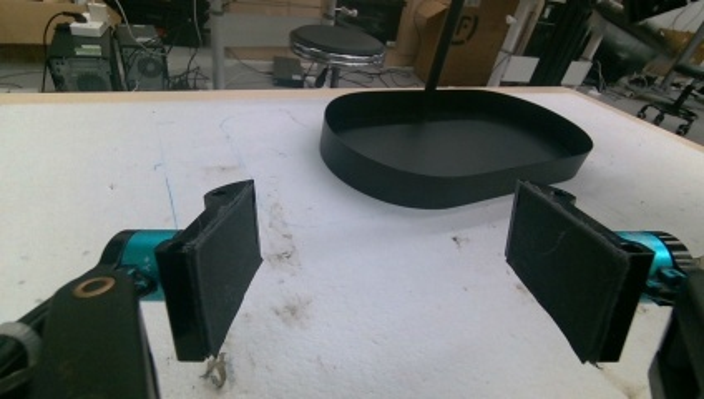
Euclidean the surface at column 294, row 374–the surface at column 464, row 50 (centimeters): 262.2
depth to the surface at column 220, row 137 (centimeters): 31.6
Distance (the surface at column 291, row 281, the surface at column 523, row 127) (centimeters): 36.5
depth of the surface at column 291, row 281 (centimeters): 20.1
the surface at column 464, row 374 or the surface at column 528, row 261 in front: surface at column 528, row 261
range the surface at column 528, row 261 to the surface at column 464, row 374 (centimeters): 10.2
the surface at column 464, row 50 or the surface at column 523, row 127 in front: surface at column 523, row 127
